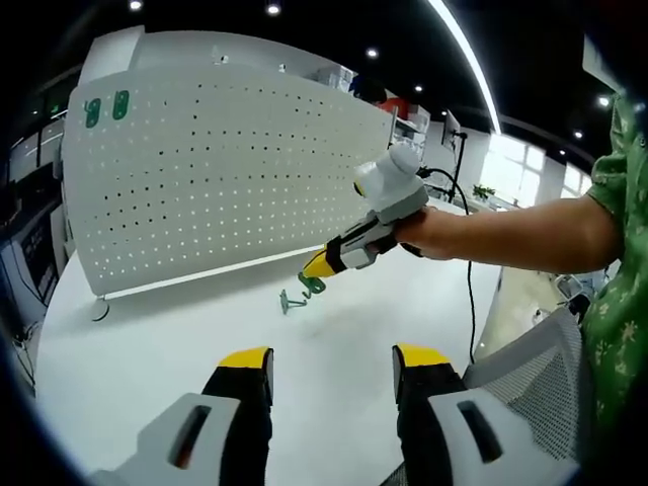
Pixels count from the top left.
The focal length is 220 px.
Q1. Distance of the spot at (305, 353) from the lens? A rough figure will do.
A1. About 26 cm

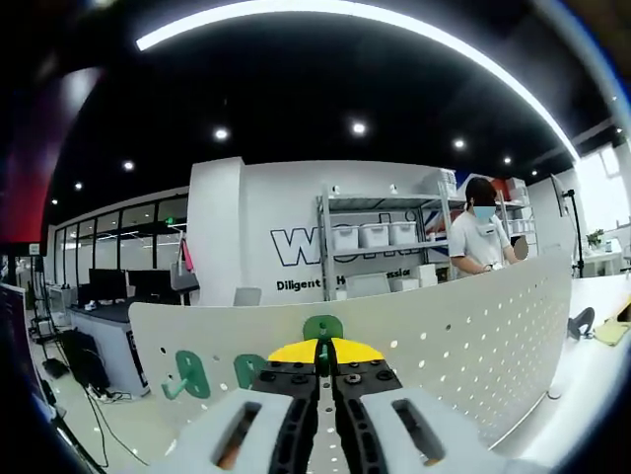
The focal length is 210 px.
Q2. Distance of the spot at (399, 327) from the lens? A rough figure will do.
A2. About 13 cm

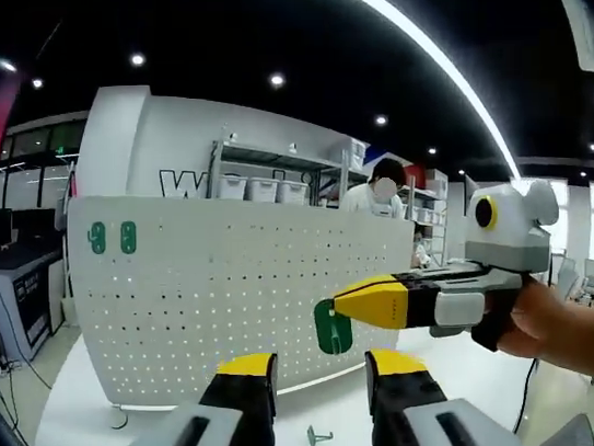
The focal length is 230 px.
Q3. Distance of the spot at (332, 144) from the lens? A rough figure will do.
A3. About 347 cm

